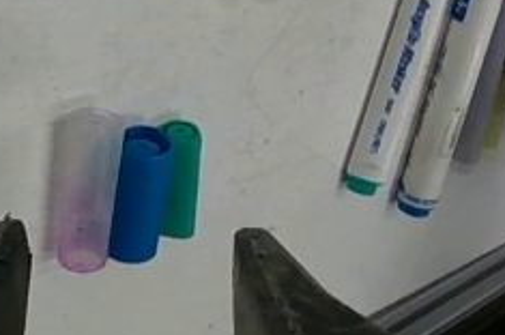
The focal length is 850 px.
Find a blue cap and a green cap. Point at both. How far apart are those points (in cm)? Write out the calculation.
Blue cap: at (147, 153), depth: about 19.9 cm
Green cap: at (181, 215), depth: about 22.0 cm
Offset across the image: about 1.8 cm
Depth offset = 22.0 - 19.9 = 2.1 cm
Straight-line distance = sqrt(offset across the image^2 + depth offset^2) = sqrt(1.8^2 + 2.1^2) = 2.8 cm
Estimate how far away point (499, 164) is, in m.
0.41
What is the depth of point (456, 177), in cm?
37.9
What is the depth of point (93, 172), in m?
0.20
